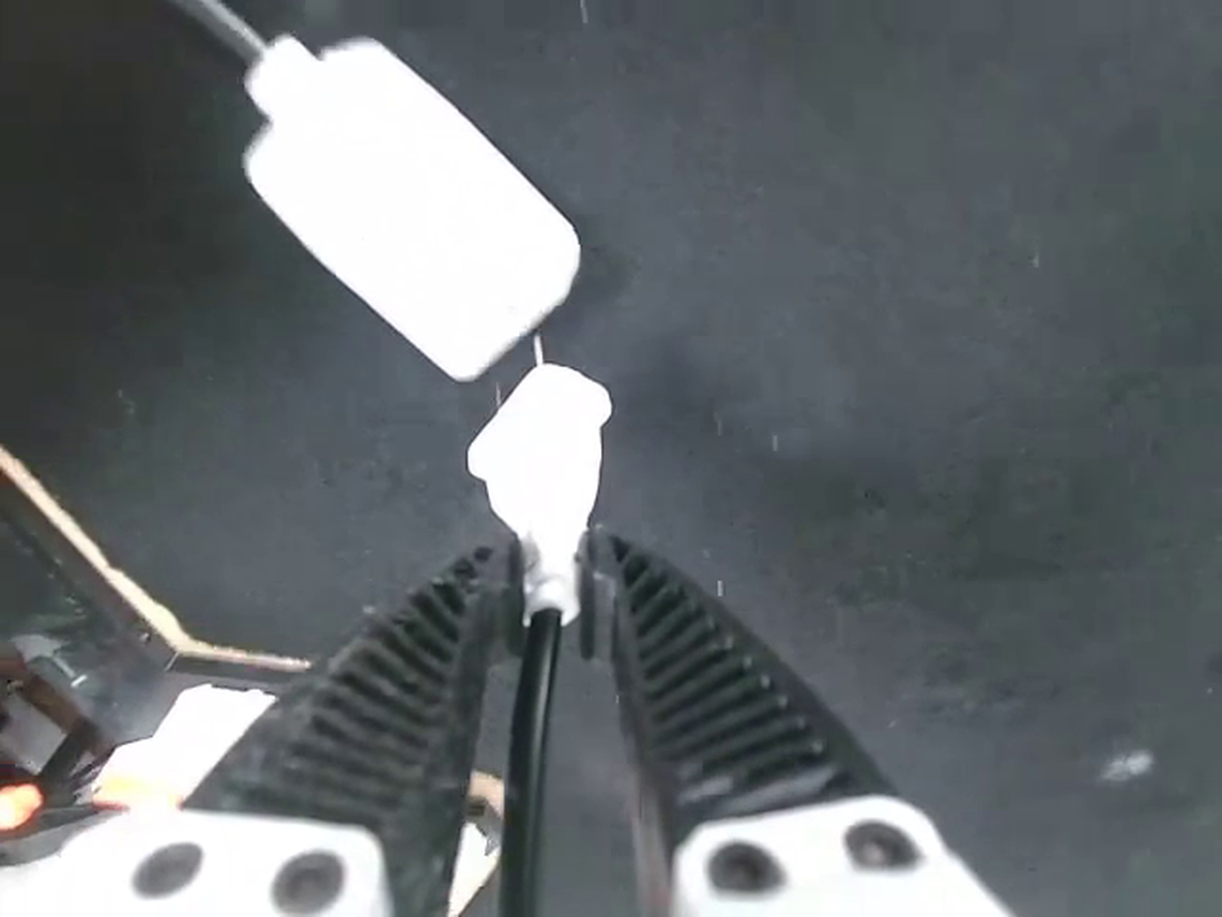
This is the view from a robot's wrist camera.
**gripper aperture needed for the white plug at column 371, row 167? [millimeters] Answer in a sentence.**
To fit around the white plug at column 371, row 167, the fingers should spread 38 mm.

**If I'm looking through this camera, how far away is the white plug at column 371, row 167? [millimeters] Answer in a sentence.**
In this image, the depth of the white plug at column 371, row 167 is roughly 150 mm.

